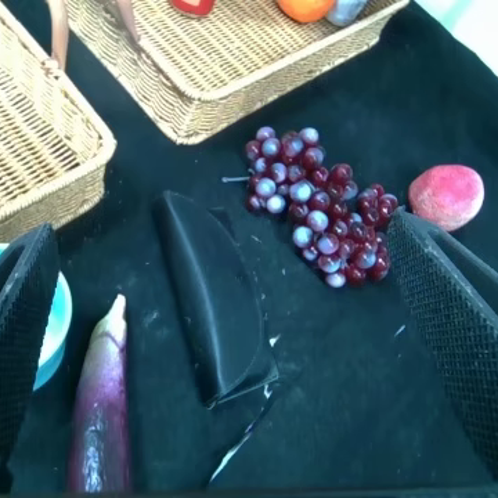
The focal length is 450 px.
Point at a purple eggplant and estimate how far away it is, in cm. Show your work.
Pixel: (101, 447)
Edge pixels: (76, 393), (125, 393)
Size in the image = 125 - 76 = 49 px
Actual size: about 3.2 cm
Depth = focal length * actual size / size in the image = 450 * 3.2 / 49 = 29.4 cm
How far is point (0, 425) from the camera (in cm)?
8.7
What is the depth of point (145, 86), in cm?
43.8
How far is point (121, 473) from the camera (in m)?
0.276
